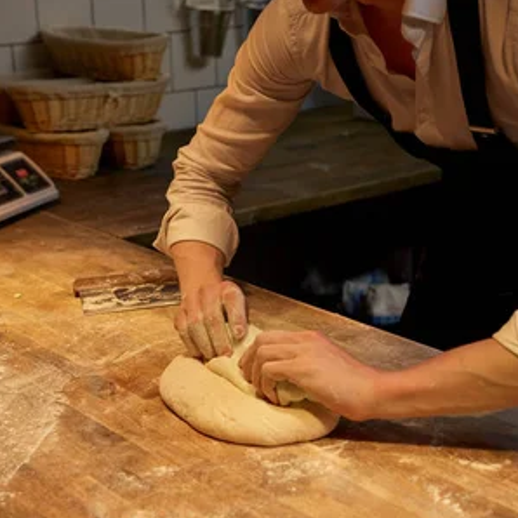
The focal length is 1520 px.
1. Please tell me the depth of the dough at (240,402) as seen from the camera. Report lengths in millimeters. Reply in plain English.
The range from the camera to the dough at (240,402) is 1808 millimeters.
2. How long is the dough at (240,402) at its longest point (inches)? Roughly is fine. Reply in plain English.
The overall length of the dough at (240,402) works out to 8 inches.
